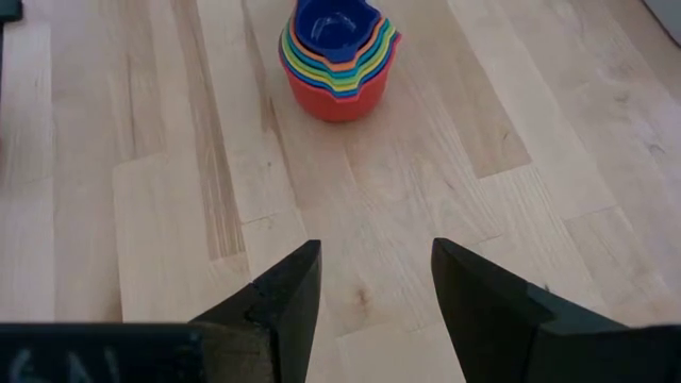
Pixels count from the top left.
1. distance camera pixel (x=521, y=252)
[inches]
9.8
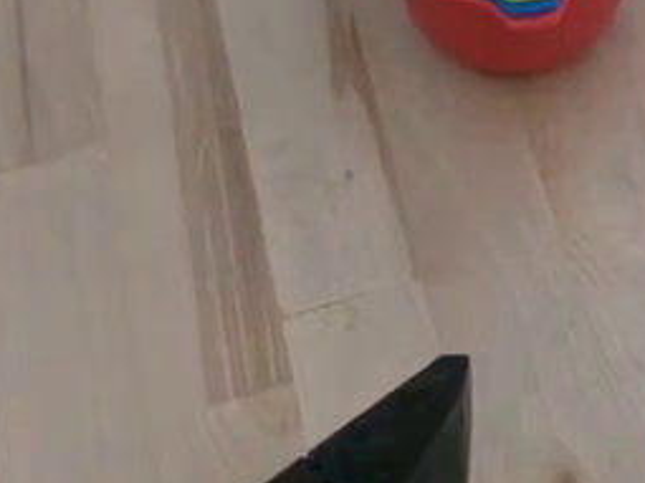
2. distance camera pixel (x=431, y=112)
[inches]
11.2
